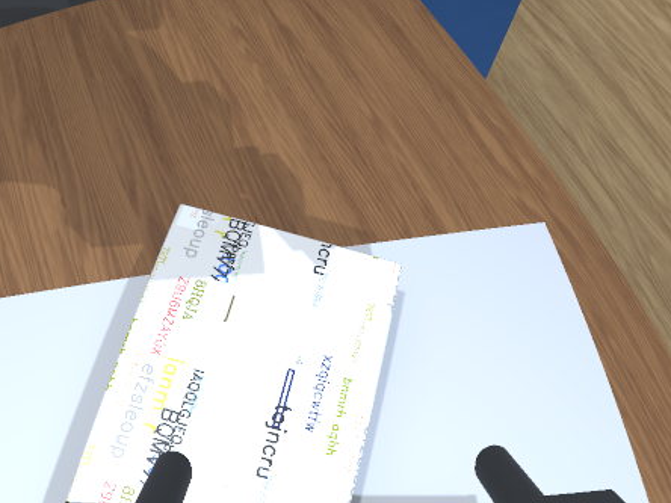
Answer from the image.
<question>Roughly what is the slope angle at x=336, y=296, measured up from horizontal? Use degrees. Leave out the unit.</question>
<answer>0</answer>
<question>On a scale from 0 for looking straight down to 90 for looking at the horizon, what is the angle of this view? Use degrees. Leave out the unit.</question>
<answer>32</answer>
